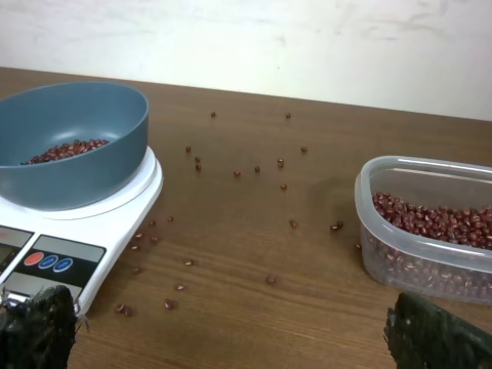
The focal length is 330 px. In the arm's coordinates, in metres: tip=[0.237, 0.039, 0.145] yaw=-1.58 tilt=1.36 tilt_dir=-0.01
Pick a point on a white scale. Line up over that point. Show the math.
White scale: pixel (21, 250)
Where the gripper would land: below the image
Offset right in the image ~ -0.188 m
Offset up in the image ~ 0.138 m
Image right, in the arm's axes = (cos(yaw), sin(yaw)) = (cos(-1.58), sin(-1.58)) = (-0.009, -1.000)
Image up, in the arm's axes = (-sin(yaw), cos(yaw)) = (1.000, -0.009)
Move = offset right * image right + offset up * image up = -0.188 * (-0.009, -1.000) + 0.138 * (1.000, -0.009) = (0.140, 0.187) m
Goal = tip + move = (0.237, 0.039) + (0.140, 0.187) = (0.377, 0.226) m
Distance to move = sqrt(0.140**2 + 0.187**2) = 0.234 m
Lined up to begin with (within 0.02 m)? 0.234 >= 0.02, so no
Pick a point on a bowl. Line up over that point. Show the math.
Bowl: pixel (50, 116)
Where the gripper would land: below the image
Offset right in the image ~ -0.213 m
Offset up in the image ~ 0.288 m
Image right, in the arm's axes = (cos(yaw), sin(yaw)) = (cos(-1.58), sin(-1.58)) = (-0.009, -1.000)
Image up, in the arm's axes = (-sin(yaw), cos(yaw)) = (1.000, -0.009)
Move = offset right * image right + offset up * image up = -0.213 * (-0.009, -1.000) + 0.288 * (1.000, -0.009) = (0.290, 0.210) m
Goal = tip + move = (0.237, 0.039) + (0.290, 0.210) = (0.527, 0.249) m
Distance to move = sqrt(0.290**2 + 0.210**2) = 0.358 m
Lined up to begin with (within 0.02 m)? 0.358 >= 0.02, so no
